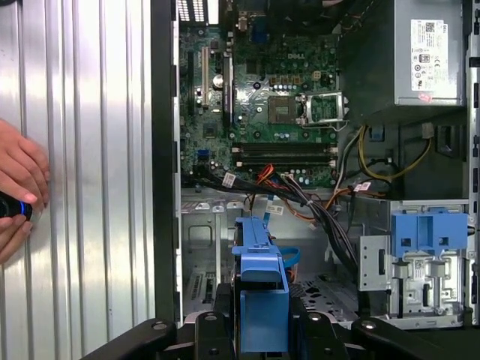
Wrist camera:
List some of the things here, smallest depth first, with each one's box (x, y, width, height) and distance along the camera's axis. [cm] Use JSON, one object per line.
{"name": "power supply unit", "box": [339, 0, 125, 124], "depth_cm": 32.3}
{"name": "green motherboard", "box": [179, 27, 159, 161], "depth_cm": 45.4}

